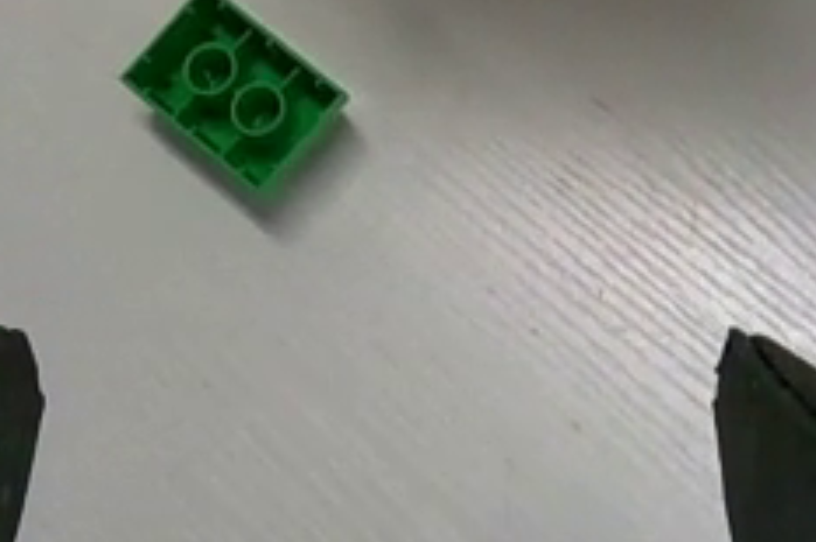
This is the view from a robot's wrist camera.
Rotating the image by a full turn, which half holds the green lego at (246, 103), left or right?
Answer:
Left
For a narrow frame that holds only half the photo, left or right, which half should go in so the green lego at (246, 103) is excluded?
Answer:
Right
